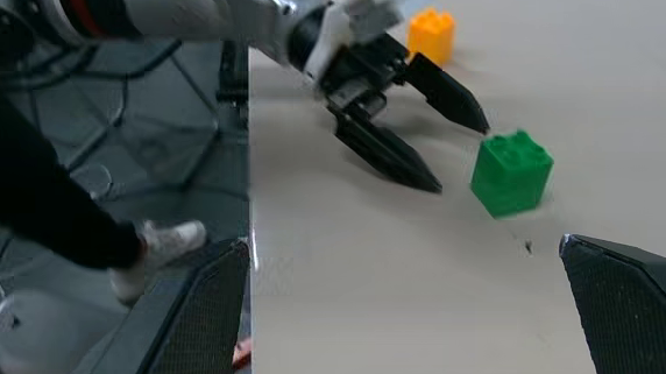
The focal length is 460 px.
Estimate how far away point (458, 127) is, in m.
0.335
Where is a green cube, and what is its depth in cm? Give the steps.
Pixel: (514, 167)
Endpoints: (495, 217), (524, 132)
Size in the image = sqrt((524 - 495)^2 + (217 - 132)^2) = 90 px
Physical size: about 5.1 cm
Depth = focal length * physical size / size in the image = 460 * 5.1 / 90 = 26.1 cm
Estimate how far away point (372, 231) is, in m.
0.261
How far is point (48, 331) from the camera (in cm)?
36.2
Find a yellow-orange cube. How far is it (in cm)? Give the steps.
Pixel: (431, 27)
Endpoints: (409, 34), (452, 39)
Size in the image = sqrt((452 - 409)^2 + (39 - 34)^2) = 43 px
Physical size: about 3.7 cm
Depth = focal length * physical size / size in the image = 460 * 3.7 / 43 = 39.6 cm
